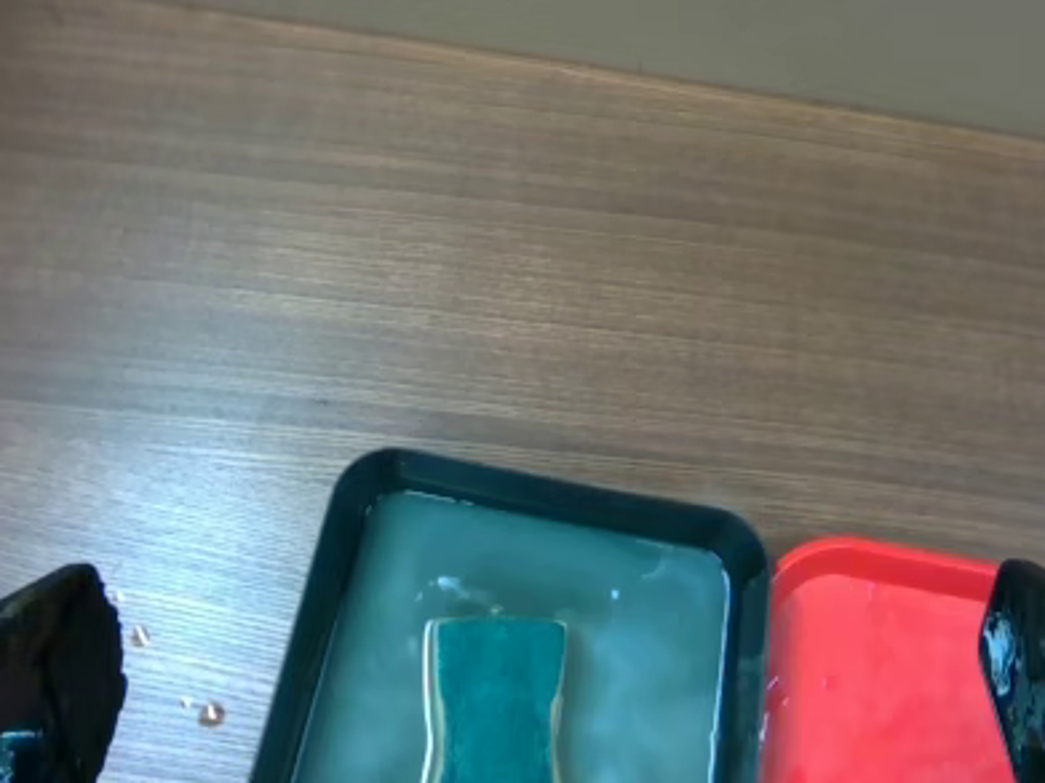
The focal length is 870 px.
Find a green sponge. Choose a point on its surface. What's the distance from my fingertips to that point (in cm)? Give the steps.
Where the fingertips would meet: at (542, 610), depth ≈ 9.5 cm
Green sponge: at (493, 653), depth ≈ 34.8 cm
Ahead = object depth - fingertip depth = 34.8 - 9.5 = 25.3 cm
Right of the fingertips ≈ -2.2 cm
Down from the fingertips ≈ 10.7 cm
Distance = sqrt(ahead^2 + right^2 + down^2) = sqrt(25.3^2 + (-2.2)^2 + 10.7^2) = 27.6 cm
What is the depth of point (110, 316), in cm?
45.0
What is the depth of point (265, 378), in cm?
43.7
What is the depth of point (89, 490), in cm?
40.7
